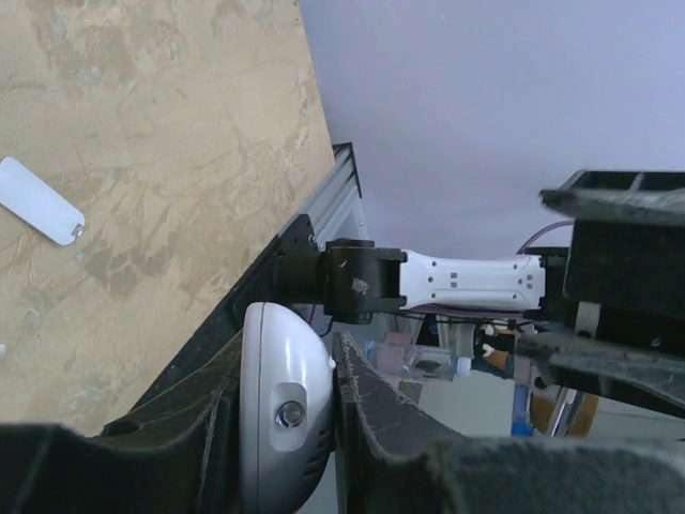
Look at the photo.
### How far from the camera would you say the spot at pixel (644, 267) is?
[a] 6 cm [b] 38 cm [c] 20 cm [d] 11 cm
c

### How far from the camera would you say the spot at pixel (15, 467) is? A rough figure will do.
3 cm

### How far from the camera would you say the spot at pixel (519, 153) is?
[a] 18 cm [b] 35 cm [c] 68 cm
c

### How far from the camera would you say the spot at pixel (502, 124) is?
[a] 43 cm [b] 67 cm
b

### How far from the camera would you say the spot at pixel (93, 397) is?
[a] 32 cm [b] 19 cm [c] 6 cm [d] 11 cm
a

